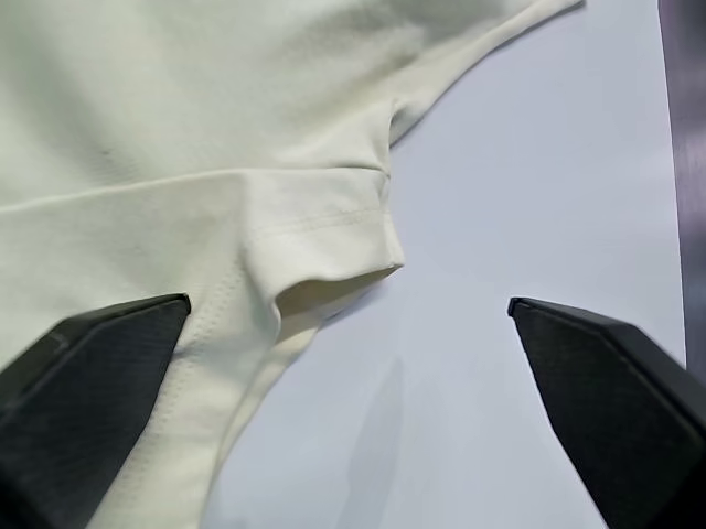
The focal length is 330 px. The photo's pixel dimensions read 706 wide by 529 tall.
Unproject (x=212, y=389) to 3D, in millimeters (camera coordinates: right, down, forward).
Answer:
(-42, 32, 99)

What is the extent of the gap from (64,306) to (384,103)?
0.460 feet

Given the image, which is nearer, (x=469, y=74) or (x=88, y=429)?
(x=88, y=429)

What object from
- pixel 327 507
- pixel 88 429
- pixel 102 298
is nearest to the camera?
pixel 88 429

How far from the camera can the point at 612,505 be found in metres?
0.064

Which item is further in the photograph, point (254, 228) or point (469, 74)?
point (469, 74)

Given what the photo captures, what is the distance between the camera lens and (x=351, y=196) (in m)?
0.115

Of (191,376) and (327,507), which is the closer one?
(191,376)

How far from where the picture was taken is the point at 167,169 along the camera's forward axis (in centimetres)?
10.9

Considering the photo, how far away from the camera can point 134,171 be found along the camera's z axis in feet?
0.331

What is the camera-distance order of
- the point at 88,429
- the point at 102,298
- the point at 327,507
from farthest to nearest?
the point at 327,507 > the point at 102,298 > the point at 88,429

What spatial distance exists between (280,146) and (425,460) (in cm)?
14.8

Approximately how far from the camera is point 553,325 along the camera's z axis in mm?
80

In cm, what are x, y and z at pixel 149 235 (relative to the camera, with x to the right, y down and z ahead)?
(-5.9, -1.4, 9.7)

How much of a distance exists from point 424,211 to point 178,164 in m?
0.102

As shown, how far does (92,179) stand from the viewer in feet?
0.314

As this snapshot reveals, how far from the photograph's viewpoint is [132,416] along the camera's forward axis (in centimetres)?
7.6

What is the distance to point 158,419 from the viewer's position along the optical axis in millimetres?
93

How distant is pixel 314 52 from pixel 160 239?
0.309ft

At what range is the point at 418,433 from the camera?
0.151 metres

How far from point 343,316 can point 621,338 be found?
96mm

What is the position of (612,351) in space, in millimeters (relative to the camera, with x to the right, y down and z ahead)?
(47, 12, 61)

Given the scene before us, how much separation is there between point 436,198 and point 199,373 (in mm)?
124
